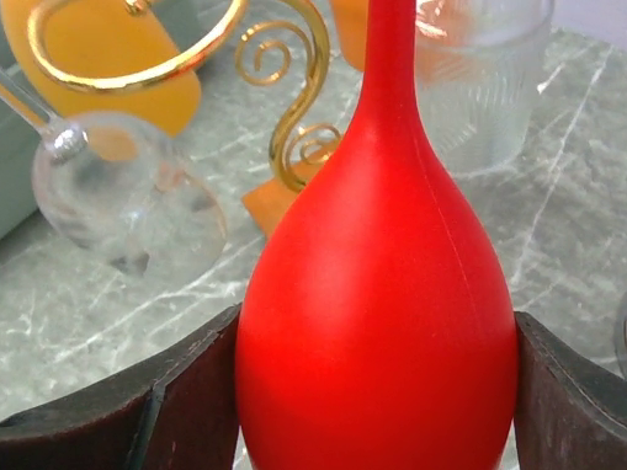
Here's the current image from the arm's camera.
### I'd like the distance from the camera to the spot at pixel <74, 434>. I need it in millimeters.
Approximately 71 mm.

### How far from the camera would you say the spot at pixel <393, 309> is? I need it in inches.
Approximately 3.9 in.

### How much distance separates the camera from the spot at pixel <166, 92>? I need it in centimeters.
Approximately 33.5 cm.

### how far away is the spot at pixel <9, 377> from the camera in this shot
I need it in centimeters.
Approximately 51.6 cm.

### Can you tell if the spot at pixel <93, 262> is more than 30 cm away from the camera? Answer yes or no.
Yes.

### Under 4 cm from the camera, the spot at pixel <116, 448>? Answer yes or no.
No.

